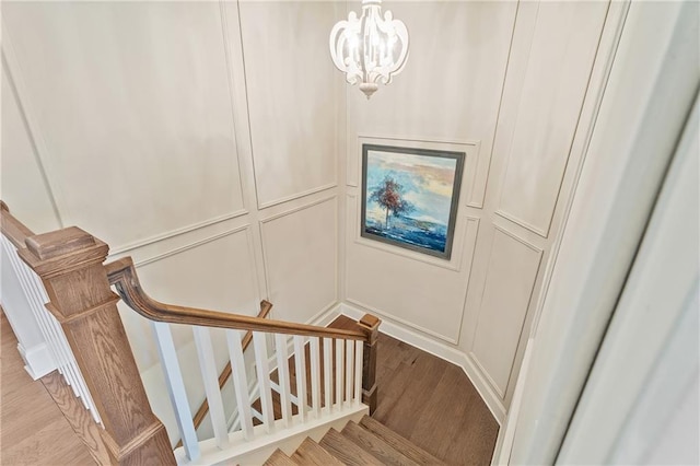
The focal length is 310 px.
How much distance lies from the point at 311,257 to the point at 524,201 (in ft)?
6.78

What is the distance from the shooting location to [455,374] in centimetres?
310

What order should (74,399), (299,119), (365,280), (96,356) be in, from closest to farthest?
(96,356) → (74,399) → (299,119) → (365,280)

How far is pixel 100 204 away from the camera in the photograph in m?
1.70

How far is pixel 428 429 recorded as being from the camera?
8.60ft

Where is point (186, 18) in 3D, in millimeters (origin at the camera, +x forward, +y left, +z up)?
(1880, 982, 1291)

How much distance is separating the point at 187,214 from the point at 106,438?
4.60 ft

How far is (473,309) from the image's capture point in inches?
114

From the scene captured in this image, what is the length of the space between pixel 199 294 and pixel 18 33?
65.0 inches

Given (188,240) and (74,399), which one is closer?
(74,399)

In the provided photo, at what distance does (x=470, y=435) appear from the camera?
2.55 meters

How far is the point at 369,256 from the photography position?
3.49 metres

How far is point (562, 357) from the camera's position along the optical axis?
0.32 metres

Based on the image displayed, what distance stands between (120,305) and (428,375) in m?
2.67

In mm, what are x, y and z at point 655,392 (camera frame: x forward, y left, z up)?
(239, -233, -121)

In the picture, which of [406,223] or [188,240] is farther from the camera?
[406,223]

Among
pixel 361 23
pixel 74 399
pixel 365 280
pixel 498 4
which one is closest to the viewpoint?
pixel 74 399

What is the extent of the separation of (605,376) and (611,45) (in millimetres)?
1266

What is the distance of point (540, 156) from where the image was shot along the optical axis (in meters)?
1.99

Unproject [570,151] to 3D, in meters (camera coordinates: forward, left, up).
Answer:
(1.80, -1.27, 0.47)

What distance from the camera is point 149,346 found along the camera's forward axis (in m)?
2.03

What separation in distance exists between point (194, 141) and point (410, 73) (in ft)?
5.89

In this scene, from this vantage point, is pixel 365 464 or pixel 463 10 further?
pixel 463 10
